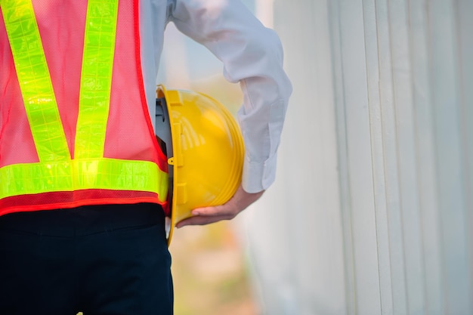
real distance the yellow hard hat at pixel 198,150 to the shirt cuff at pixel 258,174 - 0.11 metres
the shirt cuff_width - 0.08 metres
